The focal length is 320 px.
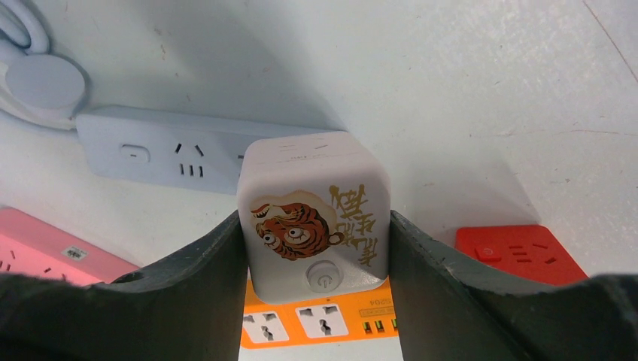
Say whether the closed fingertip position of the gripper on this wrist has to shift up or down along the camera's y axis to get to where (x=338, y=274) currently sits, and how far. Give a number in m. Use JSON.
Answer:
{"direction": "down", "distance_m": 0.019}

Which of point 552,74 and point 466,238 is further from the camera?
point 466,238

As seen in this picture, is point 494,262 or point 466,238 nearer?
point 494,262

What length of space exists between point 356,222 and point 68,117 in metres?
0.20

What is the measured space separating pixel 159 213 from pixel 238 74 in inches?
5.28

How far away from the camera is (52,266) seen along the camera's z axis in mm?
258

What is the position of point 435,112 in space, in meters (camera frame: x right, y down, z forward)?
(0.068, -0.042, 0.195)

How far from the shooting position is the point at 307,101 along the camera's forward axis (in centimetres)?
20.1

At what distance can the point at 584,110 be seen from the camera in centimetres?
18.3

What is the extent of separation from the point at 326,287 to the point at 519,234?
0.15 meters

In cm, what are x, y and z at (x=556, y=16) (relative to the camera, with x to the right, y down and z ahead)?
(12.1, -8.5, 16.5)

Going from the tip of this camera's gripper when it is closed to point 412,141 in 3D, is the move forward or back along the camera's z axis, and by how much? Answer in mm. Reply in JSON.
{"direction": "forward", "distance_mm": 55}

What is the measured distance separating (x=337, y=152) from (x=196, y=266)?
68 mm

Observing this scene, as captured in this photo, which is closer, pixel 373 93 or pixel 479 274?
pixel 479 274

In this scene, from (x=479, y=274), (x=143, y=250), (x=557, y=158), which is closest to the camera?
(x=479, y=274)

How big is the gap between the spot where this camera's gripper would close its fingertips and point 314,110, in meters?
0.08

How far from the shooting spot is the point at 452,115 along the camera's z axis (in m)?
0.19

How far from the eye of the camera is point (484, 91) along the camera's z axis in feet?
0.61

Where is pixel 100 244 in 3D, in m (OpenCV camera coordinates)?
(-0.195, 0.055, 0.282)

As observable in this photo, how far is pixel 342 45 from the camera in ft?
0.60

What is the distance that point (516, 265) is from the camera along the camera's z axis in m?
0.19

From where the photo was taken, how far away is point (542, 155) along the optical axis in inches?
7.80

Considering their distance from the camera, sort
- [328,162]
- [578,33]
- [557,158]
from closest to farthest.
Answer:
[328,162]
[578,33]
[557,158]

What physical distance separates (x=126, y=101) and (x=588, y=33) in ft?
0.91

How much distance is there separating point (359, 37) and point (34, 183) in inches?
10.93

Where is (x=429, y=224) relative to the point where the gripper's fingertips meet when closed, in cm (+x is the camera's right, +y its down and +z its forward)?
(7.8, 1.3, 8.1)

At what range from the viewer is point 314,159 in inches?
4.88
